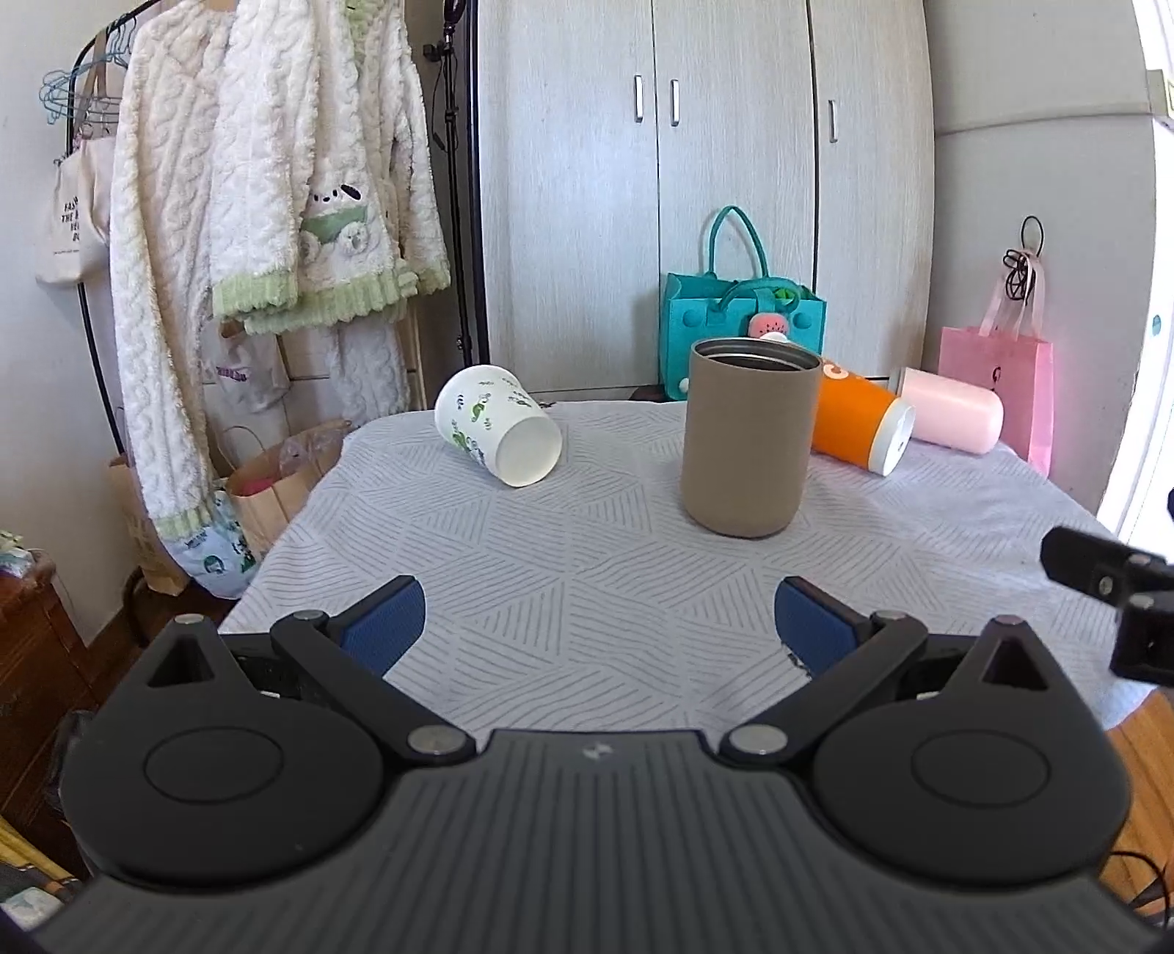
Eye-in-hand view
To slide the tan cup at (752, 389) toward the pink cup at (960, 415), which way should I push it, right or left, from the camera's view?
=> Right.
A sideways reach starts at the tan cup at (752, 389) and ends at the pink cup at (960, 415). Which image direction is that, left or right?
=> Right.
If the image is covered over from the top downward, is the wardrobe at (625, 120) hidden before the pink cup at (960, 415)?
=> Yes.
Sweeping sideways from the photo's centre, which direction gets you to the pink paper bag at (988, 356) before you hit the edge, left or right?
=> Right.
To focus on the orange cup at (862, 422) instead of the wardrobe at (625, 120), should a photographer set the lens nearer or farther?
=> Nearer.
